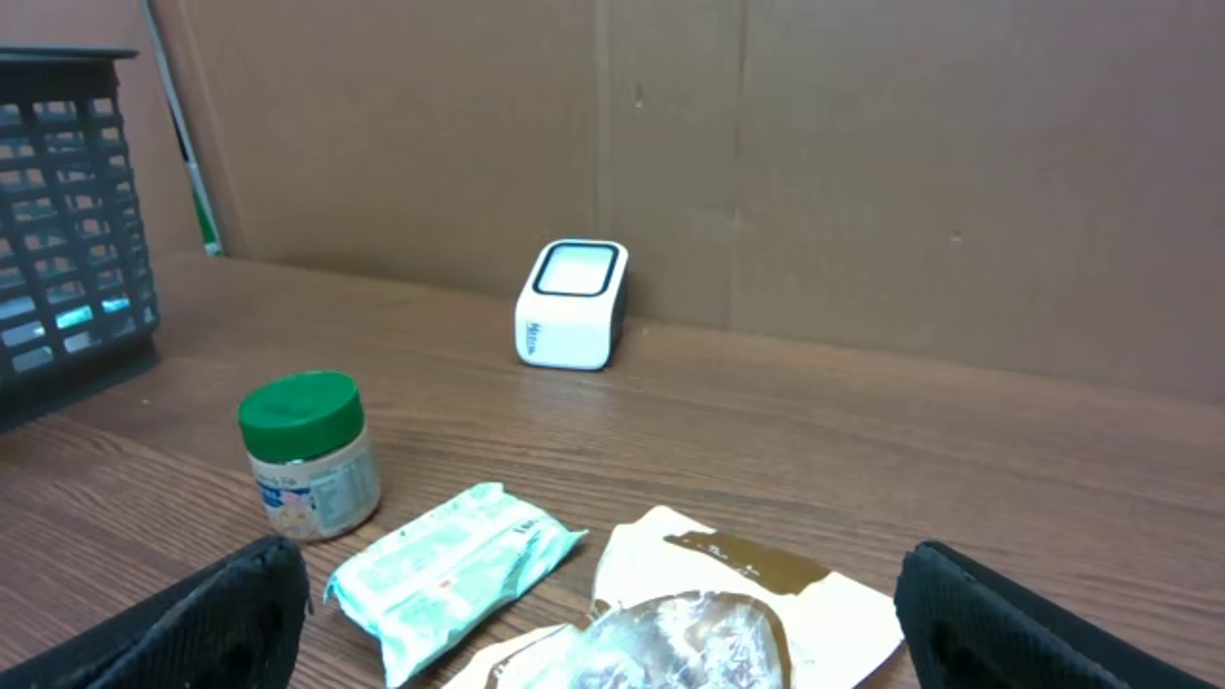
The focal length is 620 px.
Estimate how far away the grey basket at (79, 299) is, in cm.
52.5
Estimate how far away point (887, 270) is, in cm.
56.9
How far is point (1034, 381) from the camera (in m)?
0.538
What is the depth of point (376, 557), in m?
0.318
